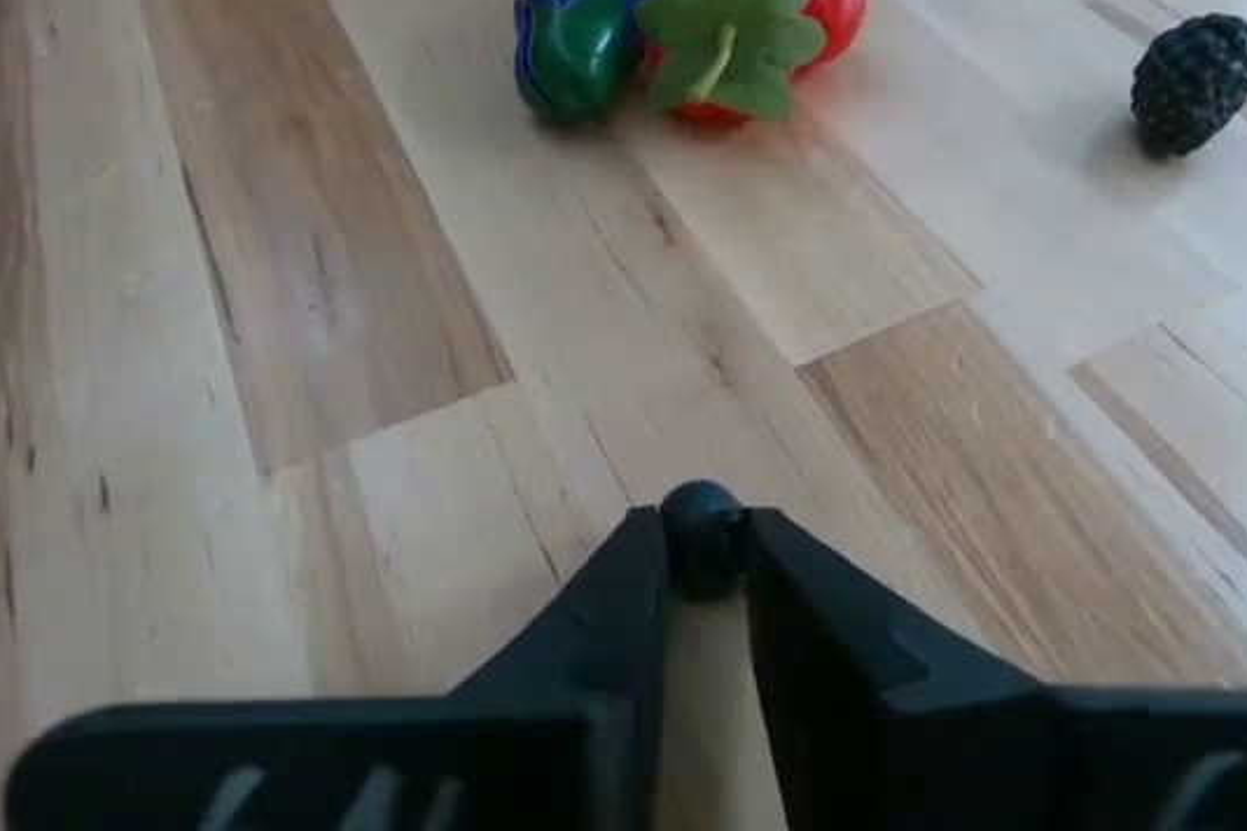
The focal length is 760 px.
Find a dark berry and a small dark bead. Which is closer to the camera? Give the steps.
Dark berry: pixel (1182, 78), depth ≈ 15.4 cm
Small dark bead: pixel (699, 526), depth ≈ 10.8 cm
Comparison: 10.8 < 15.4
Closer to the camera: small dark bead
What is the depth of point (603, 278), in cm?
14.5
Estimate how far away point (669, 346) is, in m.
0.137
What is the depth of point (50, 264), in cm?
14.5
